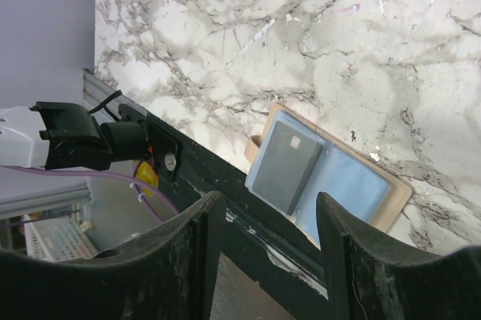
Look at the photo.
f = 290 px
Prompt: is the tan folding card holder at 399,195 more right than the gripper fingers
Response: yes

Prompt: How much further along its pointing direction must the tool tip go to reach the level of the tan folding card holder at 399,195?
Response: 47 millimetres

